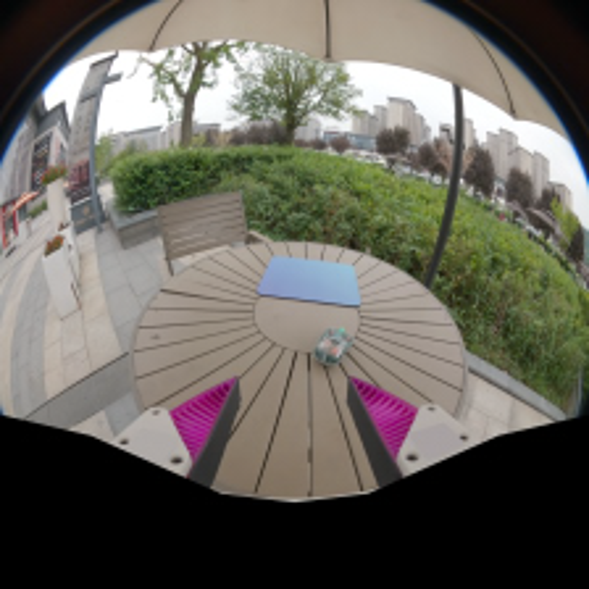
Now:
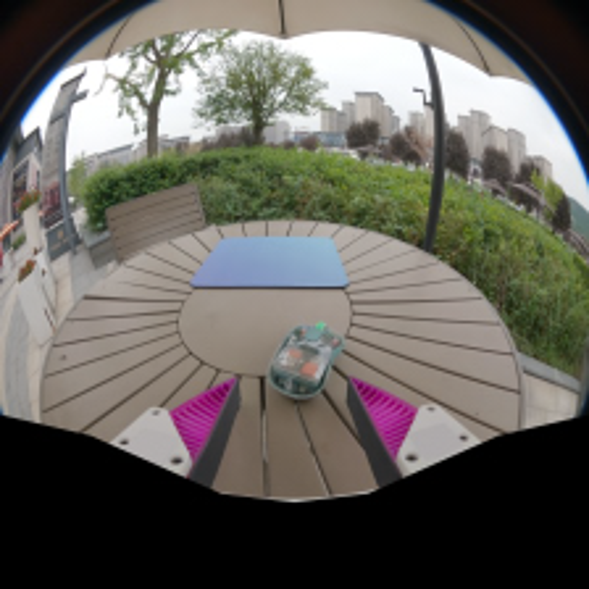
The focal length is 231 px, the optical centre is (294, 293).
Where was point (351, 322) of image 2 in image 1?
[358, 330]
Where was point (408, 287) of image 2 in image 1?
[400, 311]
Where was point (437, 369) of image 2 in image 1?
[404, 363]
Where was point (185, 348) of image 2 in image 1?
[261, 335]
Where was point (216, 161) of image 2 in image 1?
[249, 159]
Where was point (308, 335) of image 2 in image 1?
[335, 334]
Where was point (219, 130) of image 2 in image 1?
[252, 123]
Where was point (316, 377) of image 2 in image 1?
[338, 355]
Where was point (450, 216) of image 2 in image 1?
[461, 242]
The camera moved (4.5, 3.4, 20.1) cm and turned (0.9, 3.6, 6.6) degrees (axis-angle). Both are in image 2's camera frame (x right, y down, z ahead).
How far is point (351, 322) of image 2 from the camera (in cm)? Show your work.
Match in image 1: (358, 330)
Lens distortion: small
Without the rotation = (358, 330) rotated by (-0.9, -3.6, -6.6) degrees = (347, 326)
Disparity in x = 347 − 351 = -4 px, too small to triangulate
Depth by eye ≈ 28.8 cm
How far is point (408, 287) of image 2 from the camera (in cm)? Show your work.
Match in image 1: (400, 311)
Lens distortion: too large to triangulate
Depth by eye ≈ 35.0 cm
